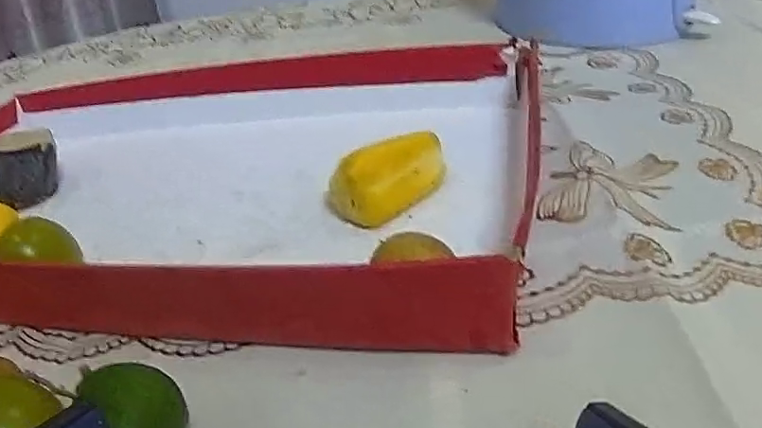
**Question:** Would the green fruit near 40,242 have to shift right in the image to move horizontally toward the yellow wedge near 388,176?
**Answer:** yes

**Question:** If the camera focused exactly on the green fruit near 40,242, would the green-orange fruit near 5,410 be blurred because it lies in front of the focus or behind the focus?
**Answer:** in front of the focus

**Question:** If a level laser beam moves downward across the image from its top, which of the green-orange fruit near 5,410 or the green fruit near 40,242 does it cross first?
**Answer:** the green fruit

**Question:** Which way should a virtual pan shift the view, right or left, so that the dark cylinder near 26,169 drifts toward the edge?
**Answer:** right

**Question:** For someone standing behind the camera and looking the same way, is the dark cylinder near 26,169 to their right or left?
**Answer:** left

**Question:** From the camera's view, is it untrue that the yellow wedge near 388,176 is not to the left of the green-orange fruit near 5,410?
**Answer:** no

